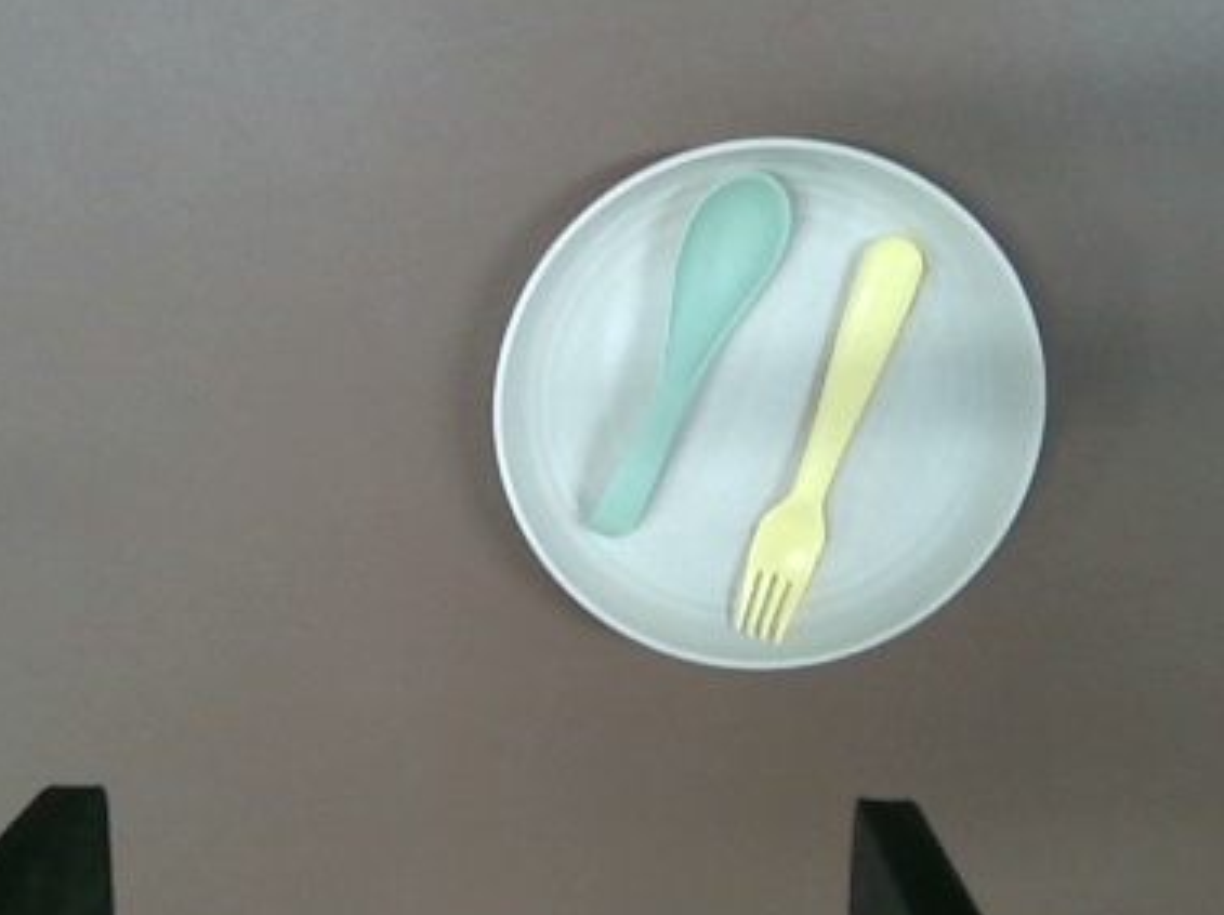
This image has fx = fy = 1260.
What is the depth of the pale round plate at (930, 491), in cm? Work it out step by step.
True size ≈ 19.9 cm
Opposite edges: (495, 403), (1043, 403)
Size in pixels = 1043 − 495 = 548 px
Distance = focal length × true size ÷ size in pixels = 1260 × 19.9 ÷ 548 = 45.8 cm
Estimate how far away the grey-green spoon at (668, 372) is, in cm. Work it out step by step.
True size ≈ 14.7 cm
Opposite edges: (591, 528), (766, 177)
Size in pixels = √((766 − 591)² + (528 − 177)²) = 392 px
Distance = focal length × true size ÷ size in pixels = 1260 × 14.7 ÷ 392 = 47.2 cm
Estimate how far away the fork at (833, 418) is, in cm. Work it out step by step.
True size ≈ 16.1 cm
Opposite edges: (753, 637), (900, 238)
Size in pixels = √((900 − 753)² + (637 − 238)²) = 425 px
Distance = focal length × true size ÷ size in pixels = 1260 × 16.1 ÷ 425 = 47.7 cm
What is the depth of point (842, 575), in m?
0.49
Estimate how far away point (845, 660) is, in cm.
50.6
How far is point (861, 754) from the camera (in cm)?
51.5
